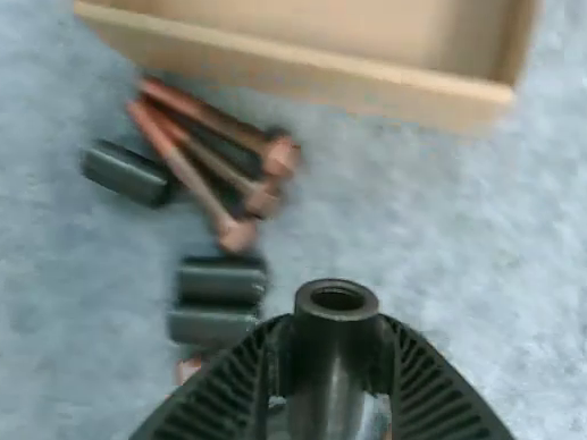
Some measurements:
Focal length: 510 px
Q1. State which way the single sleeve located at 125,172 must move sideways for it to be horizontally centred in the photo. Answer in JSON.
A1. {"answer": "right"}

Q2. When the cardboard box located at 323,66 is moved to the single sleeve located at 125,172, does it go right or left in the photo? Answer in JSON.
A2. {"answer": "left"}

Q3. Across the image, toward the black sleeve located at 332,381, which way does the single sleeve located at 125,172 need to go? Left or right? Answer in JSON.
A3. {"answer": "right"}

Q4. Would you say the single sleeve located at 125,172 is closer to the viewer than the black sleeve located at 332,381, or farther from the viewer? Answer in JSON.
A4. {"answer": "farther"}

Q5. Is the single sleeve located at 125,172 narrower than a width of 4 cm? Answer in JSON.
A5. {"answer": true}

Q6. The cardboard box located at 323,66 is the goal: which vertical direction on screen gets the black sleeve located at 332,381 there? Answer in JSON.
A6. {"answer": "up"}

Q7. To get the cardboard box located at 323,66 onto the single sleeve located at 125,172, is the required image direction down or up? Answer in JSON.
A7. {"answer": "down"}

